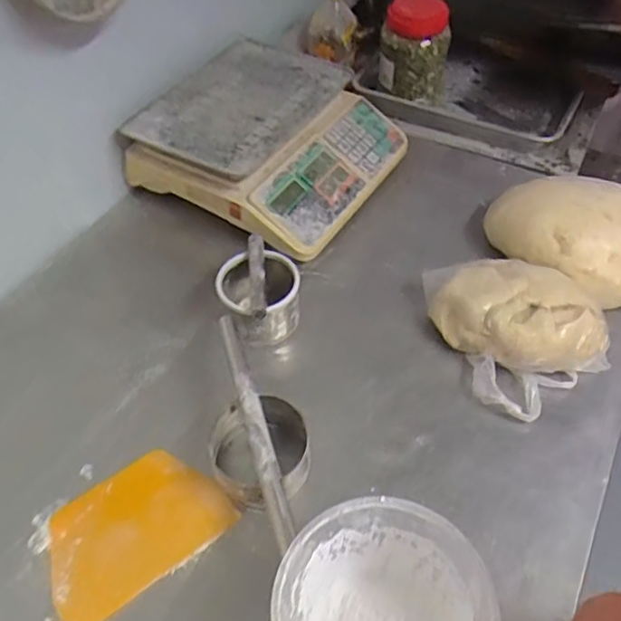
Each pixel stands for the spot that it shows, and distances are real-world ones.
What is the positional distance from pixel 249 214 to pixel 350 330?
23.4 cm

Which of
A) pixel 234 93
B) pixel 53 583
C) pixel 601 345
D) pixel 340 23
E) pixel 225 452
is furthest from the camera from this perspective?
pixel 340 23

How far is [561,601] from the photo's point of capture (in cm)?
60.6

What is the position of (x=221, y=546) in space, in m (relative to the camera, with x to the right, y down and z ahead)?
(-0.094, 0.249, 0.629)

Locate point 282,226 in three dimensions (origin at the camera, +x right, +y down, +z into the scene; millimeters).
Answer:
(-41, -124, 884)

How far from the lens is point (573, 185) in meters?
0.892

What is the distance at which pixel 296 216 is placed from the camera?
90.2 centimetres

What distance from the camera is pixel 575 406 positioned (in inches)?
29.74

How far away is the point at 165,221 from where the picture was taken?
993 millimetres

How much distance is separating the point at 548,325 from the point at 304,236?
35.9 centimetres

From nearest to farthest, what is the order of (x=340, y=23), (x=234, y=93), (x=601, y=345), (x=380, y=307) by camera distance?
1. (x=601, y=345)
2. (x=380, y=307)
3. (x=234, y=93)
4. (x=340, y=23)

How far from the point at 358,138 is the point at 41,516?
2.444 feet

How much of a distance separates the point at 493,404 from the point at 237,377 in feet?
1.041

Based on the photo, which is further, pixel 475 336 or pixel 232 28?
pixel 232 28

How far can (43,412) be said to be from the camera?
74.5 centimetres

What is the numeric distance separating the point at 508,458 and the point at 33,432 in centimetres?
57.6

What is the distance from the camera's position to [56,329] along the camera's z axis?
0.848 m

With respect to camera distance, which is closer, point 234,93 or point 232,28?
point 234,93

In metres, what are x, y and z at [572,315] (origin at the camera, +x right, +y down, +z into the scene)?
(0.335, 0.006, 0.761)

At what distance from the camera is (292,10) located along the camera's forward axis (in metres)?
1.221

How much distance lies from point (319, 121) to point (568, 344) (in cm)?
52.4

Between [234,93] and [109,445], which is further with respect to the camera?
[234,93]

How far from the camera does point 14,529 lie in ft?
2.158
